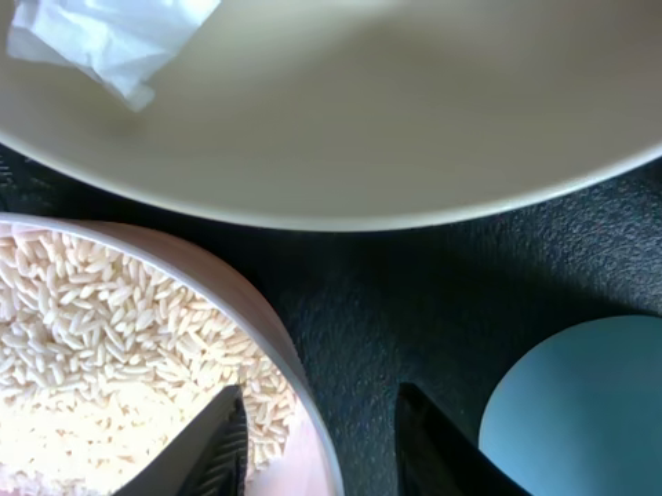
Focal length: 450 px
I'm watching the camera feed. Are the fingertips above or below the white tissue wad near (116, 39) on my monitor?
Below.

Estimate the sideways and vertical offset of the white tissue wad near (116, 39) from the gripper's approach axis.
Left: 3.3 cm and up: 7.1 cm.

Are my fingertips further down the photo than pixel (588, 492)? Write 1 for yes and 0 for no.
0.

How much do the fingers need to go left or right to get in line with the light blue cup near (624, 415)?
Right: 6.7 cm.

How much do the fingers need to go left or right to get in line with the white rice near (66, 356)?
Left: 6.2 cm.

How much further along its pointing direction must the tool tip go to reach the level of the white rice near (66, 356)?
1.5 cm.

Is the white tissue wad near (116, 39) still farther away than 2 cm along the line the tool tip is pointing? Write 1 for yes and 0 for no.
0

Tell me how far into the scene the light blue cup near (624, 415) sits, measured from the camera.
9.8 cm.

